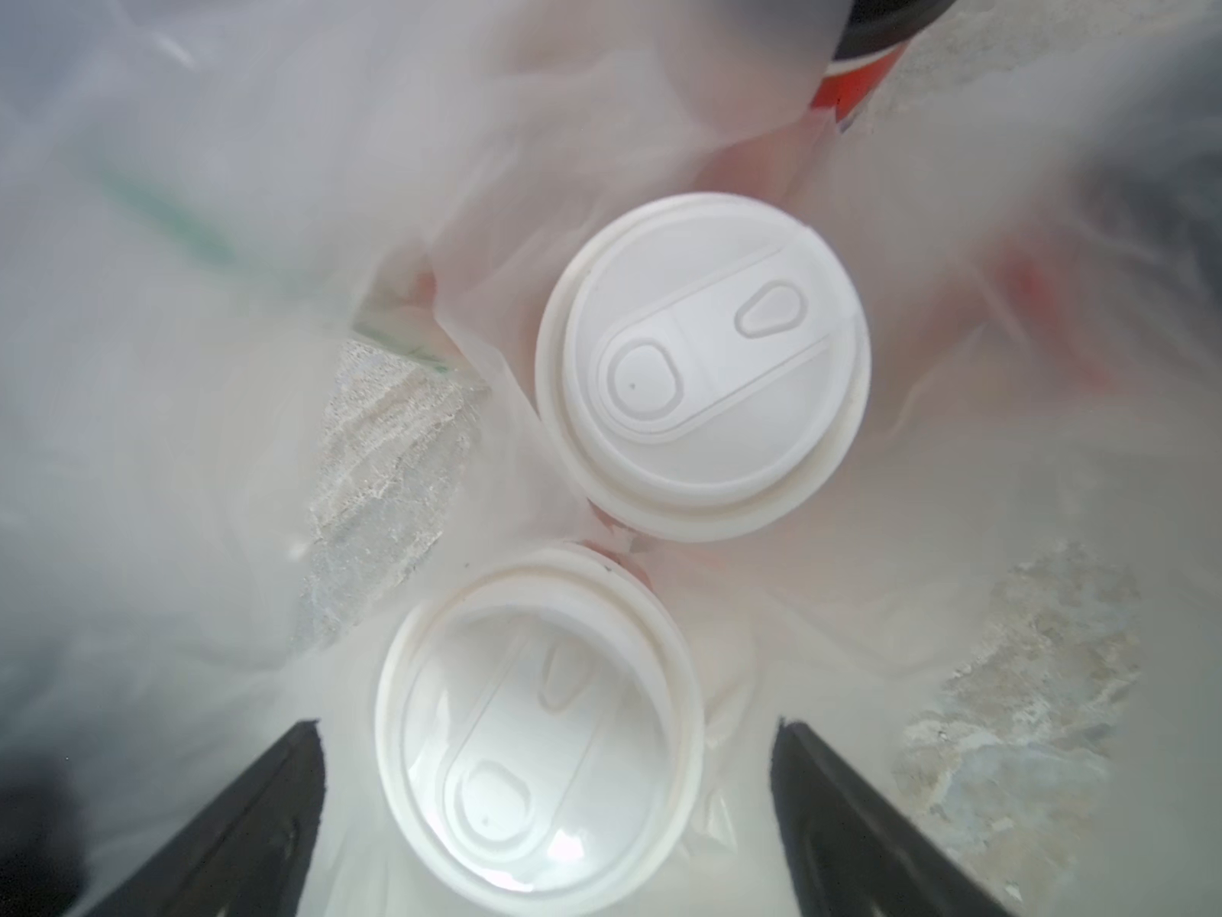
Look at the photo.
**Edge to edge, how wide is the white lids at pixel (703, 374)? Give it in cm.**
approximately 8.9 centimeters

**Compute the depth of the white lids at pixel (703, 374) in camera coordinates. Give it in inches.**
approximately 5.4 inches

